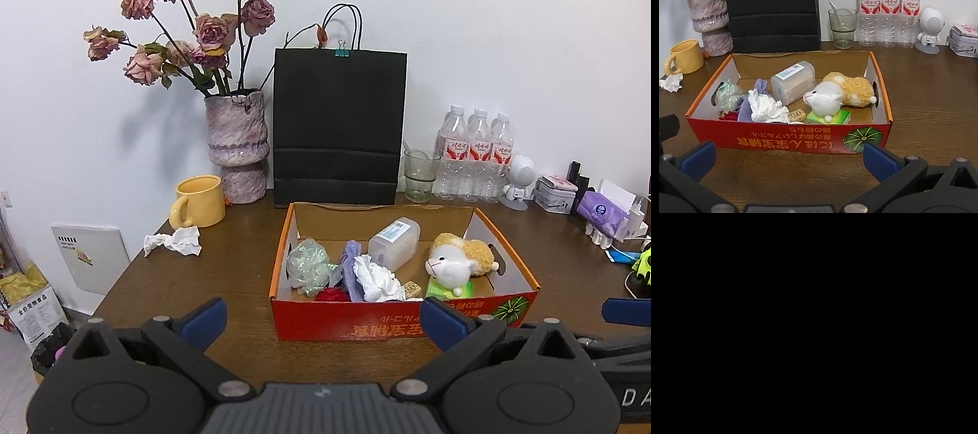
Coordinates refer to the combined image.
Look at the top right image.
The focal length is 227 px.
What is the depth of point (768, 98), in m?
0.397
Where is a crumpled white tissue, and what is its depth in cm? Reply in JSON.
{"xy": [767, 109], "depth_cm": 38.5}
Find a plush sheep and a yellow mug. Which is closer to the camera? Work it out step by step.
Plush sheep: pixel (835, 97), depth ≈ 36.2 cm
Yellow mug: pixel (684, 57), depth ≈ 60.6 cm
Depths: 36.2 < 60.6
Closer to the camera: plush sheep
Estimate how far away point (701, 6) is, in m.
0.595
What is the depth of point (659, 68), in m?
0.939
